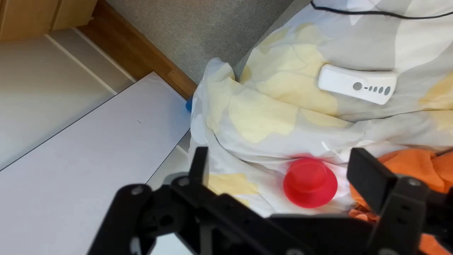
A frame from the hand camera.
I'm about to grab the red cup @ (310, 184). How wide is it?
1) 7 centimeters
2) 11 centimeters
2
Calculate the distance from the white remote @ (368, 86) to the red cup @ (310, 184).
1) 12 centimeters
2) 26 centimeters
2
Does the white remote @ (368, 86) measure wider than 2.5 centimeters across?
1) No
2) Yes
2
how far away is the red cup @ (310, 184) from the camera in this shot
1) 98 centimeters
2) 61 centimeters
2
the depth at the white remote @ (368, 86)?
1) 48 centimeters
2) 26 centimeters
1
